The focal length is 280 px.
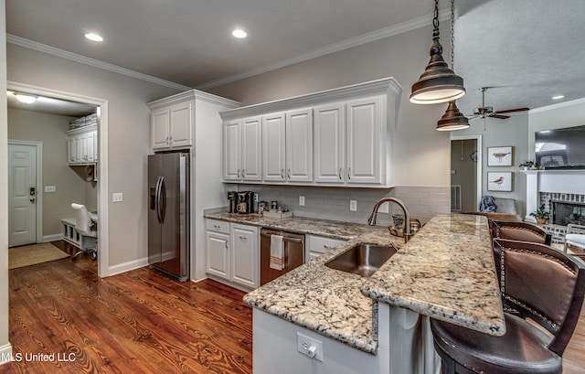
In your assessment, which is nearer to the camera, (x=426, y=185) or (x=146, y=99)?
(x=426, y=185)

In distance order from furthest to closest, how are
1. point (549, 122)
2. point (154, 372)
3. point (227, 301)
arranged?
point (549, 122) → point (227, 301) → point (154, 372)

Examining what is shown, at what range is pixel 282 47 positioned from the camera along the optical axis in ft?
10.8

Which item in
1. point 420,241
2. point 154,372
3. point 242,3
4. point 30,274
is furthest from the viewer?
point 30,274

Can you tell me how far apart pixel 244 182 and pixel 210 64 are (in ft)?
5.51

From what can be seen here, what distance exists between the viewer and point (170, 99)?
387cm

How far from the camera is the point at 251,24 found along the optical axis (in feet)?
9.16

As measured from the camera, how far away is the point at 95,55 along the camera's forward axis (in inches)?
138

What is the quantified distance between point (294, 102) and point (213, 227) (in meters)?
1.88

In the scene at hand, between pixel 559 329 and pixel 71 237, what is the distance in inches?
278

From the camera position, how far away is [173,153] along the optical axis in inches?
154

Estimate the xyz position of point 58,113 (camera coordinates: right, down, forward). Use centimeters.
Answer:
(-484, -151, 579)

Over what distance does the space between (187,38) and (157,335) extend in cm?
300

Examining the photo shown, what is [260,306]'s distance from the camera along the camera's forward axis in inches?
44.7

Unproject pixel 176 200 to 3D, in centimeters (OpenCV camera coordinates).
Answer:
(-151, 18, 366)

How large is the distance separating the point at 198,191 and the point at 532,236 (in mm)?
3378

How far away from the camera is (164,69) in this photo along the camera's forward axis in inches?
157

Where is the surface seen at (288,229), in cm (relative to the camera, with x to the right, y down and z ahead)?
(-4, 45, 292)

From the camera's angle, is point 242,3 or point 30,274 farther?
point 30,274

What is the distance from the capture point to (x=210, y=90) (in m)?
4.63

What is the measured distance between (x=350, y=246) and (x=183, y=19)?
2.62 metres

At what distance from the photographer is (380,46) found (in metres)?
2.99

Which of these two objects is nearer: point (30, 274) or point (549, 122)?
point (30, 274)
